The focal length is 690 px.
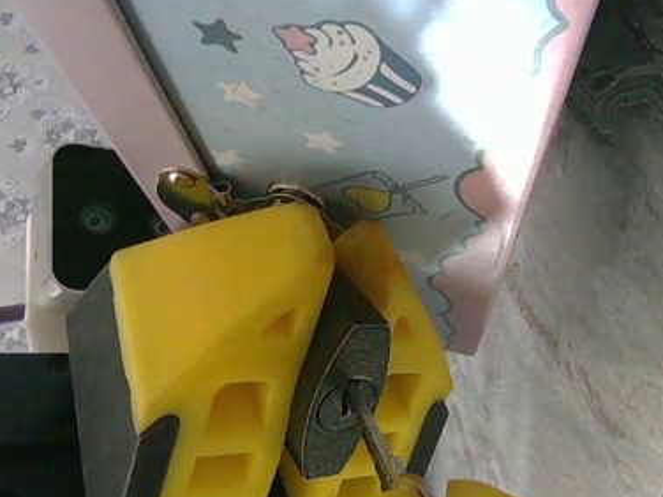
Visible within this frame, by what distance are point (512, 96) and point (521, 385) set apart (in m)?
0.241

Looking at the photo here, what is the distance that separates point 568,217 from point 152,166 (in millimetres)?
156

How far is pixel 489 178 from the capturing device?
0.342ft

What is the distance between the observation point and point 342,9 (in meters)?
0.083

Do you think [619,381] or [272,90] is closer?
[272,90]

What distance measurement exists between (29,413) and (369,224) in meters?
0.090

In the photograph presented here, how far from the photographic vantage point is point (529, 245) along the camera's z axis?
0.275m

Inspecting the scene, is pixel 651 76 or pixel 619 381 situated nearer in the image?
pixel 651 76

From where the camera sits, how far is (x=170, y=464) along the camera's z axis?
108mm

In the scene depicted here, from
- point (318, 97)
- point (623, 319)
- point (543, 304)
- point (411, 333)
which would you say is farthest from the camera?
point (543, 304)

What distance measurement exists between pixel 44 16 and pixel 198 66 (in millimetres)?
19

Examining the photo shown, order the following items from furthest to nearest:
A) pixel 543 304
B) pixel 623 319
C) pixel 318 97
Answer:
pixel 543 304
pixel 623 319
pixel 318 97

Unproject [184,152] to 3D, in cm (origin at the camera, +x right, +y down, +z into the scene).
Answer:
(-2.4, -1.6, 11.7)

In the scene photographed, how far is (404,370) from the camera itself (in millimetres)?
126

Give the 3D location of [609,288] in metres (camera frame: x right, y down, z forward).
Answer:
(0.085, 0.012, 0.203)

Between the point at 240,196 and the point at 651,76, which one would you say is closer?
the point at 240,196

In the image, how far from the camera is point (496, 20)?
78 millimetres

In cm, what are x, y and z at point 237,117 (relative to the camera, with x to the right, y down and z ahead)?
(-1.4, -2.0, 10.7)

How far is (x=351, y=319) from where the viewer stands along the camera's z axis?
0.365 ft

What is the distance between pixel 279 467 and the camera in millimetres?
132

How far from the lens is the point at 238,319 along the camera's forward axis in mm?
106

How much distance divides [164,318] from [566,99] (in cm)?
16.2

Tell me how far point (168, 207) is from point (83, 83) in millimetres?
32
